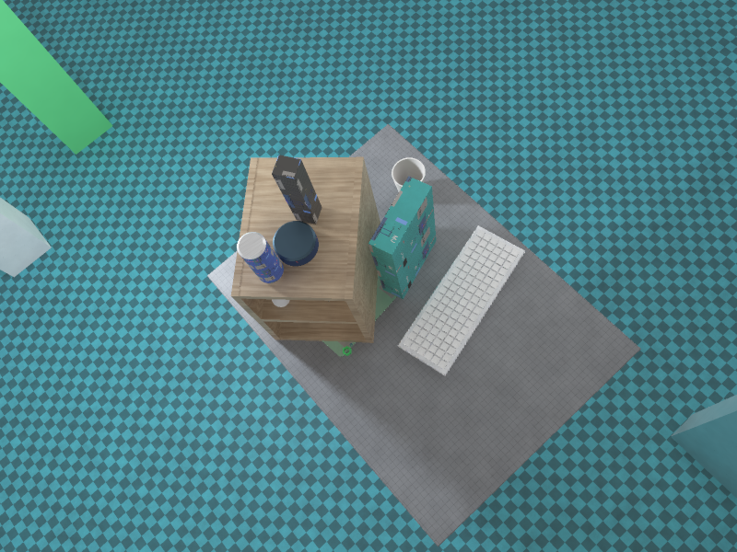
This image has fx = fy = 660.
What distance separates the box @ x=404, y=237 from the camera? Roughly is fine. Close to 1.3 m.
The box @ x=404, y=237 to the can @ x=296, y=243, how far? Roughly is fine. That's roughly 0.2 m.
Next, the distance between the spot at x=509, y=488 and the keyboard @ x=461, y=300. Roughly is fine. Just about 0.9 m.
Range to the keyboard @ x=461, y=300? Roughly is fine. Estimated at 1.5 m.
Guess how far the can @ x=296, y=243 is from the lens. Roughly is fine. Estimated at 1.3 m.
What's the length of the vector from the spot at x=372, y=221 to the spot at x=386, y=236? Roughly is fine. Somewhere around 0.2 m.
